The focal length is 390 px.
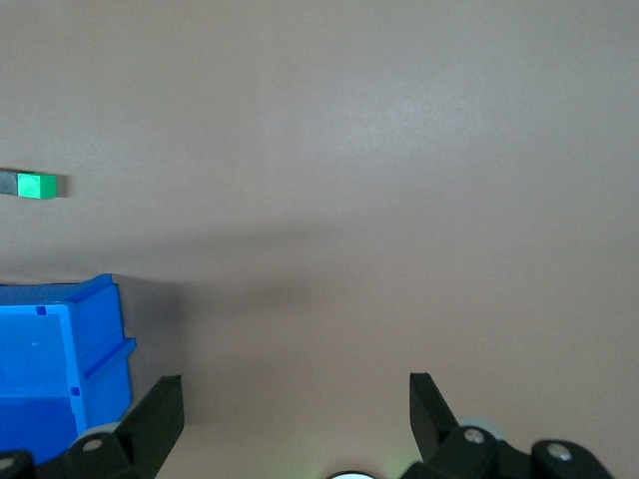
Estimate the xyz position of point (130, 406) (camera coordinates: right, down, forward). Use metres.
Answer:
(-0.337, 0.291, 0.673)

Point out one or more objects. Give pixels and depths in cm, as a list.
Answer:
- green cube (40, 186): 57.9 cm

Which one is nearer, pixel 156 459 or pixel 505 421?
pixel 156 459

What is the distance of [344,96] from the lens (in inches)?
22.54

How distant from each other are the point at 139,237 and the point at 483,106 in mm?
572

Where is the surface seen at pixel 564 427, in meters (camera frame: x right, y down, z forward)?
(0.419, 0.323, 0.661)

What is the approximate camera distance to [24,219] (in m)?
0.626

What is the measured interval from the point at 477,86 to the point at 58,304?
64.8cm

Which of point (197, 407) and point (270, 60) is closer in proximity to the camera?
point (270, 60)

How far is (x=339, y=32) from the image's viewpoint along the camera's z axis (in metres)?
0.556

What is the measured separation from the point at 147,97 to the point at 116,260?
267mm

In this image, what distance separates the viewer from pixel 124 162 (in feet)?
1.977

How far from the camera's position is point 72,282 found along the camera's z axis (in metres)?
0.644

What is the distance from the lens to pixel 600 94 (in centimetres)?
55.8

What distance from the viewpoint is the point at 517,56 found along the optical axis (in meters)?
0.553

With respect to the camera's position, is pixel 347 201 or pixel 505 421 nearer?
pixel 347 201

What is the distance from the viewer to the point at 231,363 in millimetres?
662

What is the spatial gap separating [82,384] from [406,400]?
1.633 ft
